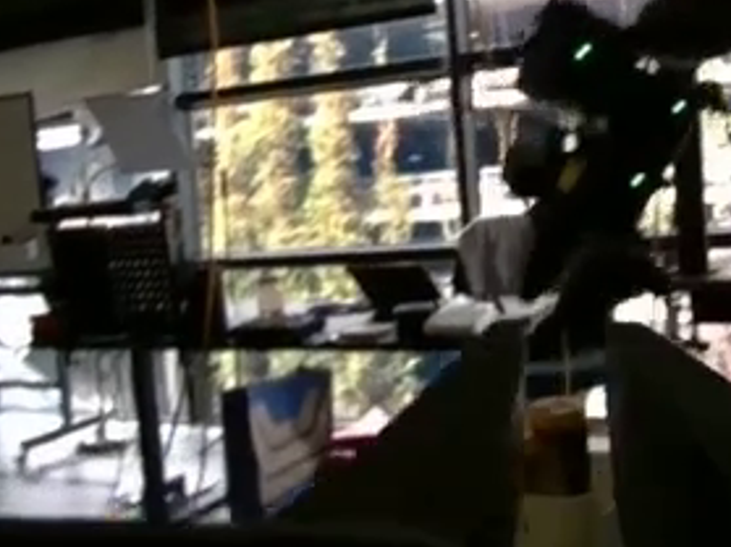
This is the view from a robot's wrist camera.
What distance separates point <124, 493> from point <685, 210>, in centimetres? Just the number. 256.0
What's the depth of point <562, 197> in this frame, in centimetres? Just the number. 58.9
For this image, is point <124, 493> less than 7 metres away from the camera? yes
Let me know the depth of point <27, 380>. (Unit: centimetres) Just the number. 399.3
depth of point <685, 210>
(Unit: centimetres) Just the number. 134.4
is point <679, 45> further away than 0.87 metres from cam no
